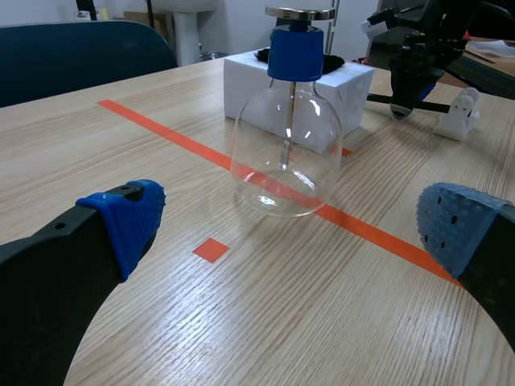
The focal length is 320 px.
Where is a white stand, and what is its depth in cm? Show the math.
Location: (456, 124)
Edge pixels: (446, 136), (478, 92)
Size in pixels = √((478 - 446)² + (136 - 92)²) = 54 px
Physical size ≈ 7.3 cm
Distance from the camera = focal length × physical size / size in pixels = 320 × 7.3 / 54 = 43.3 cm
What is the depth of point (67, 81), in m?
0.518
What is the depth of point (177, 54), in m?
2.224
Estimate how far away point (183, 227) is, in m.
0.254
